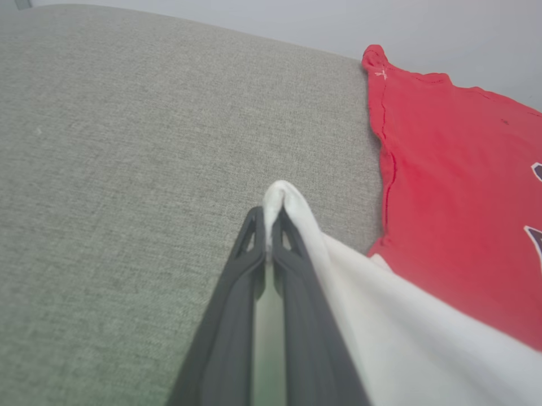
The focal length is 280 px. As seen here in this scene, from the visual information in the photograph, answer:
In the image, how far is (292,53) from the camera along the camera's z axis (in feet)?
0.972

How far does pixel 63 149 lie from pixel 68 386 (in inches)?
4.64

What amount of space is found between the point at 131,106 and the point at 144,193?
7.8 centimetres

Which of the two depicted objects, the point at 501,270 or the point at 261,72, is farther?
the point at 261,72

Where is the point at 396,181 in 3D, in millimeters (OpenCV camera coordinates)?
(79, -13, 171)

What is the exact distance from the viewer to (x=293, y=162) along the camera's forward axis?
170 mm

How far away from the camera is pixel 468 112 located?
0.810ft

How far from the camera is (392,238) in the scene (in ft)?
0.466

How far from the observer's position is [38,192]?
13.4 cm

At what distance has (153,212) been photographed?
135mm

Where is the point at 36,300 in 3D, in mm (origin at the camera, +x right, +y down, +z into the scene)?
(-89, 37, 106)

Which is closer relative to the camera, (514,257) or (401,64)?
(514,257)

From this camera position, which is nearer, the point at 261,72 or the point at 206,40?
the point at 261,72

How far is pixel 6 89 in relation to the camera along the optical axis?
0.594ft

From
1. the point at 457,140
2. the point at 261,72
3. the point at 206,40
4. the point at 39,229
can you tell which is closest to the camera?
the point at 39,229

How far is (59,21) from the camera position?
0.269 m

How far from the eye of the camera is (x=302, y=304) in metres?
0.067

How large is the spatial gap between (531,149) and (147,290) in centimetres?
30.9

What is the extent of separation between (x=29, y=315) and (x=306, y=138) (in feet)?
0.541

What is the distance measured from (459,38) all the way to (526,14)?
9.8 cm

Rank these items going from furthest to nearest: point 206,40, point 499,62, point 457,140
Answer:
point 499,62 → point 206,40 → point 457,140

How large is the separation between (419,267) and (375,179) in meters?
0.061

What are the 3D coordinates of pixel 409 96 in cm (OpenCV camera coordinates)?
(12.8, -10.0, 24.8)
